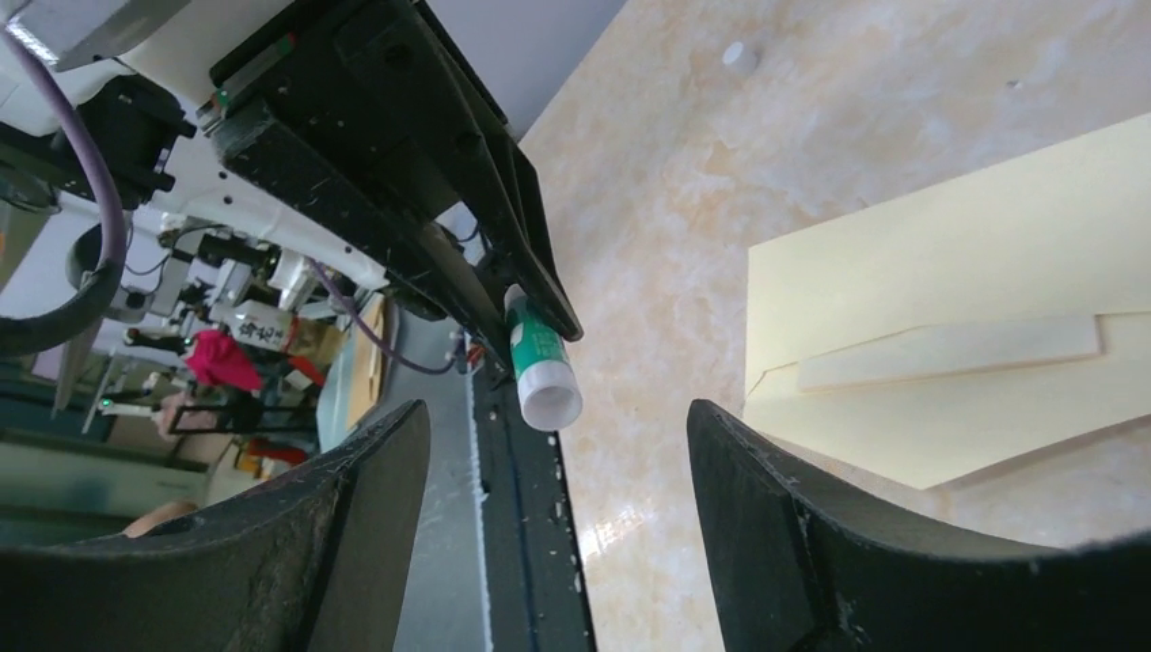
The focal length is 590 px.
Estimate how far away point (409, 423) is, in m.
0.126
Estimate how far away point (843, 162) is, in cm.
37.7
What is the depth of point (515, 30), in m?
0.743
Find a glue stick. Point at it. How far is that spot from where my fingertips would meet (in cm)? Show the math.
Where the fingertips would meet: at (560, 411), depth ≈ 14.9 cm
Glue stick: at (549, 397), depth ≈ 18.4 cm
Ahead = object depth - fingertip depth = 18.4 - 14.9 = 3.5 cm
Right of the fingertips ≈ -0.4 cm
Down from the fingertips ≈ 0.1 cm
Straight-line distance = √(ahead² + right² + down²) = √(3.5² + (-0.4)² + 0.1²) = 3.5 cm
